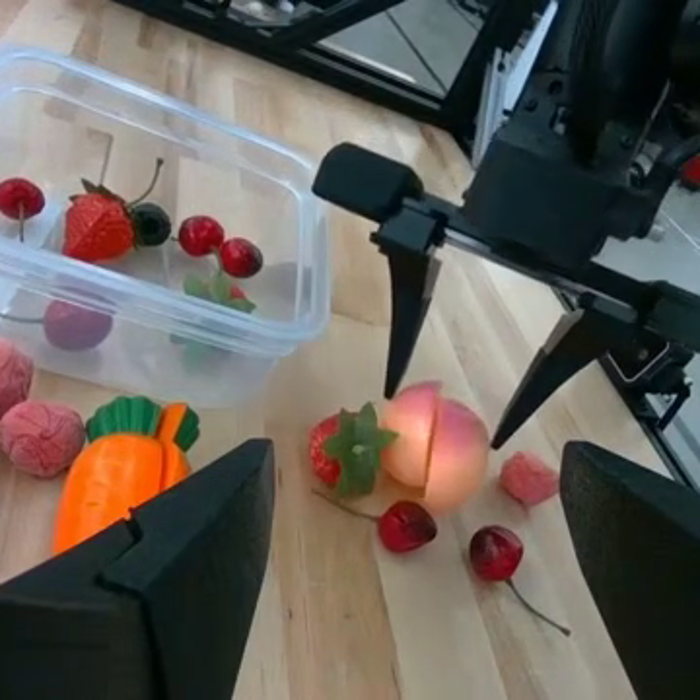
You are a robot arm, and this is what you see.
If you covered the left half of this photo with your hand, would most of the carrot at [115, 473] still be visible?
no
To spot the strawberry at [98, 222] near the end of an edge-to-edge sweep of the photo, should the sweep begin at the left or right edge?
right
If the carrot at [115, 473] were moved to exactly where the strawberry at [98, 222] is, would it look bigger in the photo?
no
A rangefinder aimed at the strawberry at [98, 222] accidentally measured the carrot at [115, 473] instead. Is the resulting reading for the strawberry at [98, 222] too high or too low?
too low
To protect a centred gripper from the strawberry at [98, 222], on which side should a bumper pad go, right or left?
left
If the gripper moved a little to the right in this view, would it get closer to the carrot at [115, 473]?
no
